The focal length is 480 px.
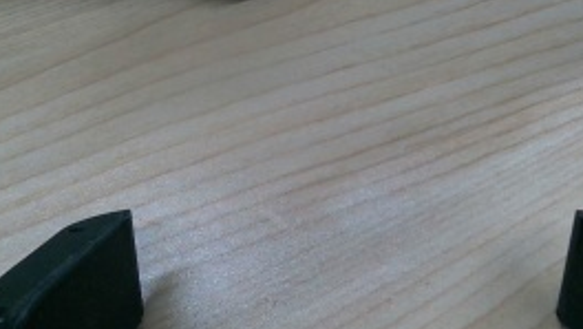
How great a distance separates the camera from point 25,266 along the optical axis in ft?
0.229

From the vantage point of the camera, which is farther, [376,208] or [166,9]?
[166,9]

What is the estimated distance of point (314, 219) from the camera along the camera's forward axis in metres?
0.110

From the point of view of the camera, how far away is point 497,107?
126 millimetres

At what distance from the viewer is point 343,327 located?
97 mm

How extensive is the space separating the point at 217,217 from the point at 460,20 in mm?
92

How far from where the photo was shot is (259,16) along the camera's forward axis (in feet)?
0.477

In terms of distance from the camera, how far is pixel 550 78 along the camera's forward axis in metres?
0.132

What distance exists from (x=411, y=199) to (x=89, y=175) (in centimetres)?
7.8

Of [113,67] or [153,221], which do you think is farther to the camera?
[113,67]

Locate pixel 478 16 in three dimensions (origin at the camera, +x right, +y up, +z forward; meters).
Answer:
(0.055, 0.044, 0.144)

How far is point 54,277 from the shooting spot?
2.58 inches

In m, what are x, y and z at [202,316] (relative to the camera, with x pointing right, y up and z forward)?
(-0.019, -0.032, 0.099)

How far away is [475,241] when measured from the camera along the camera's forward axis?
0.349 ft

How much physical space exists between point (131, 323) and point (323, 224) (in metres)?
0.046

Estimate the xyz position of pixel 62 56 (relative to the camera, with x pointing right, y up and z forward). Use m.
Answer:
(-0.064, 0.030, 0.138)

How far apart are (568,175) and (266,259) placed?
7.6 centimetres

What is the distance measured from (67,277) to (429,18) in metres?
0.121

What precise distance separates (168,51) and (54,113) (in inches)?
1.38

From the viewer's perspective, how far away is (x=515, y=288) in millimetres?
101

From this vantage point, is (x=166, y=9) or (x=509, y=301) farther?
(x=166, y=9)
